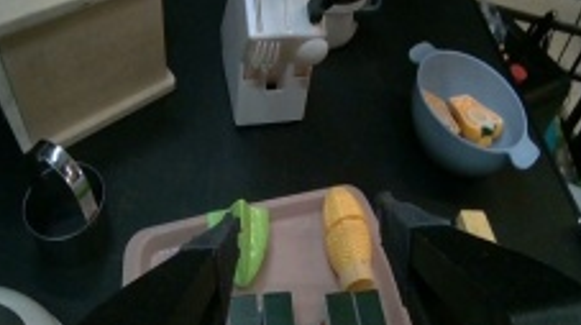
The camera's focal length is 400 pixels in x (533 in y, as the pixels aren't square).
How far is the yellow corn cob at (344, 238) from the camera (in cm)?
32.6
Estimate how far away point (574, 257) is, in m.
0.392
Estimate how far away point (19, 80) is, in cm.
30.8
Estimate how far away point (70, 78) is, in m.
0.337
